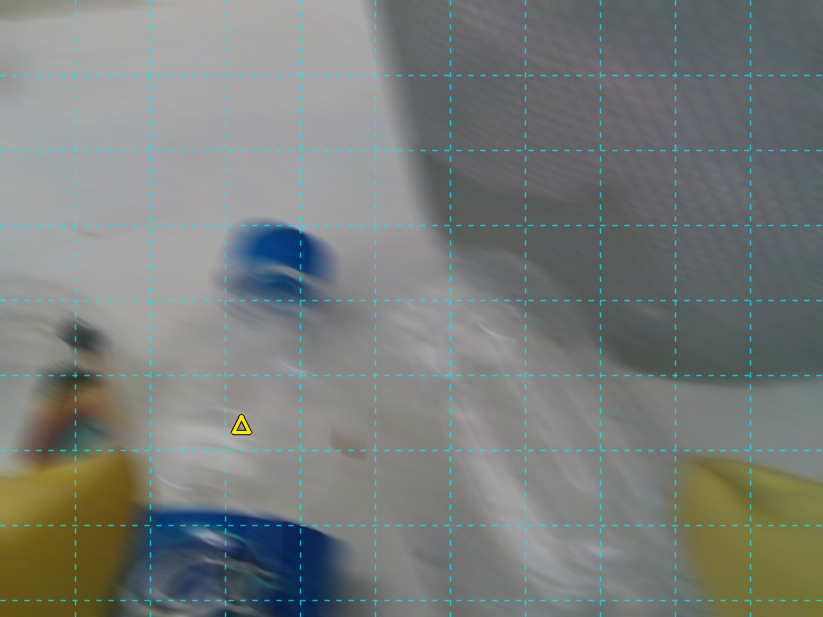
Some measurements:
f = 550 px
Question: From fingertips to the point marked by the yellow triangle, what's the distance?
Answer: Around 0.053 metres

